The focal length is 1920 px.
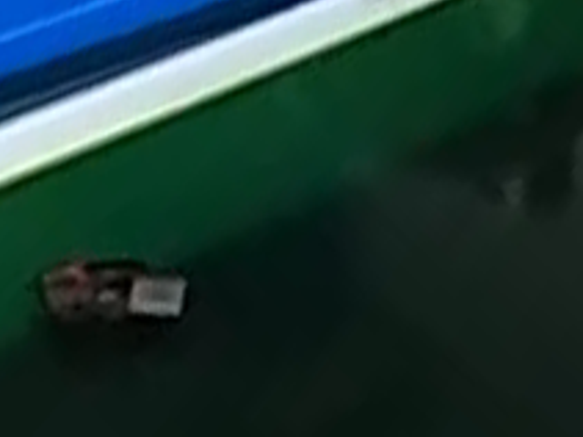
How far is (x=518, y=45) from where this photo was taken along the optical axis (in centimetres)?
132.0

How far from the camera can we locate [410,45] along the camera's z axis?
1.40 m

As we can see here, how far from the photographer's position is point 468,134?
1498 mm

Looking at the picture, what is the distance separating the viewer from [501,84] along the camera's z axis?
1.39 m

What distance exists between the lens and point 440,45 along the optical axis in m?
1.37

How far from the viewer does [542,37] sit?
1292mm

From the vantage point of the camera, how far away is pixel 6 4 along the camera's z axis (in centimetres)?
94.0

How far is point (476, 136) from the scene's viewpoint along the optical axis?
4.916ft

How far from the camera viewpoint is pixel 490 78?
1389 mm
